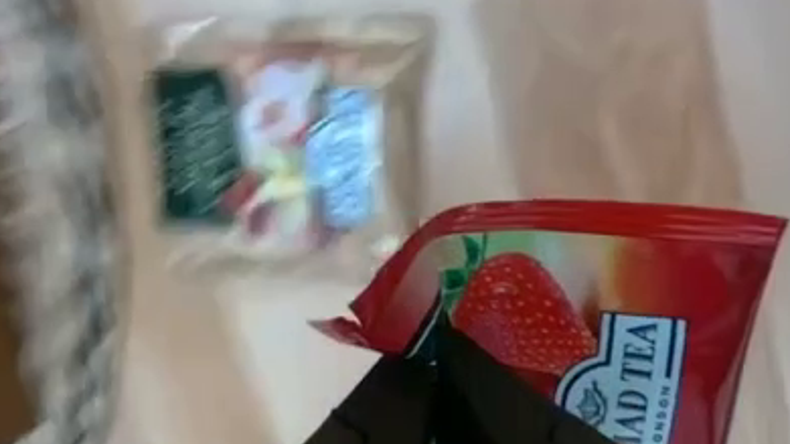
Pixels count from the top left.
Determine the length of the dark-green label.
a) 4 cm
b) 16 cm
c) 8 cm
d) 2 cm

a) 4 cm

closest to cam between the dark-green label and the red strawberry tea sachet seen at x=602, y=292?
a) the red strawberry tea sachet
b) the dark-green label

a) the red strawberry tea sachet

